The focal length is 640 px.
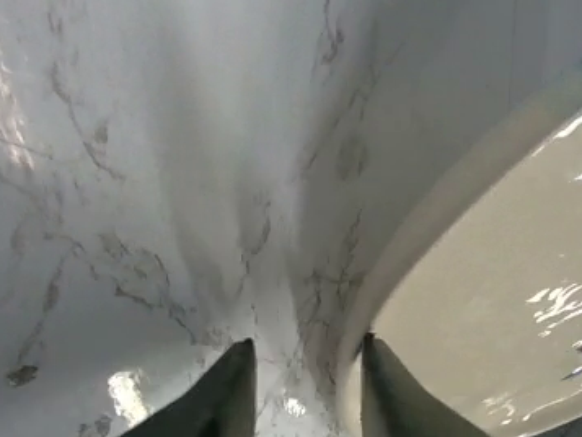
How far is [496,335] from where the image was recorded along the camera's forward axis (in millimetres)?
192

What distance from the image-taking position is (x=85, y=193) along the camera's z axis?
120 mm

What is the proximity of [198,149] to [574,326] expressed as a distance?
150 mm

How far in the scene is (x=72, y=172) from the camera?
0.385 feet

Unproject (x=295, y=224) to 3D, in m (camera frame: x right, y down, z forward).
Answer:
(0.001, 0.002, 0.163)

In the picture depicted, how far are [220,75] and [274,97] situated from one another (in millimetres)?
16

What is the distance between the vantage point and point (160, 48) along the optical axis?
0.123 meters

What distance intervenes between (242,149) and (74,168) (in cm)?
3.9

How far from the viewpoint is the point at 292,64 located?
14.6 centimetres

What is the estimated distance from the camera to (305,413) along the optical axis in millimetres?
192

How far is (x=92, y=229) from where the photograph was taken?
12.3 centimetres

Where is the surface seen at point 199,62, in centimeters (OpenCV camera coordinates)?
(-1.8, -3.0, 13.0)

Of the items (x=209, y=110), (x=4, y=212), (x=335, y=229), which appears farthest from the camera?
(x=335, y=229)

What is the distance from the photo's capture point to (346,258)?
0.597 feet

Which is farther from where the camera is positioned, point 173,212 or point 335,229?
point 335,229

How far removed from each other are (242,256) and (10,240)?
0.055 metres

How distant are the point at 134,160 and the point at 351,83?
2.44 inches

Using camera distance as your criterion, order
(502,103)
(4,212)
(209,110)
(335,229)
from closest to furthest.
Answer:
(4,212), (209,110), (335,229), (502,103)

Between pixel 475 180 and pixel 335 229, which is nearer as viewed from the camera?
pixel 475 180

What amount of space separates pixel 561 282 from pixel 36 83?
14.9 centimetres

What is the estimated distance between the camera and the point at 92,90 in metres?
0.116

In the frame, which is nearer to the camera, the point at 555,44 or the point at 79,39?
the point at 79,39

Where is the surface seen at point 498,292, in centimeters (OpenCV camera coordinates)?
(5.7, 2.0, 17.2)
